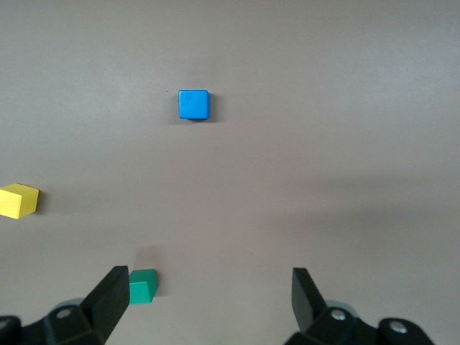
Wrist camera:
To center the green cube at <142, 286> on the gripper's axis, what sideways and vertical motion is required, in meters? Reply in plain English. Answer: To line the gripper up with the green cube at <142, 286> in its own frame, it should move 0.16 meters to the left and 0.21 meters down.
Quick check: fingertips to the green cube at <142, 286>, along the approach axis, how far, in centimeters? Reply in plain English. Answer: Along where the gripper points, the separation between its tips and the green cube at <142, 286> is 36 centimeters.
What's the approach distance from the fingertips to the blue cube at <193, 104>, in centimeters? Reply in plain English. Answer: The fingertips would draw even with the blue cube at <193, 104> after a forward move of 33 centimeters.
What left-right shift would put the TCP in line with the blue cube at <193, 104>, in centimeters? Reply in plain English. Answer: Seen from the wrist camera, the blue cube at <193, 104> is offset from the fingertips by 5 centimeters to the left.
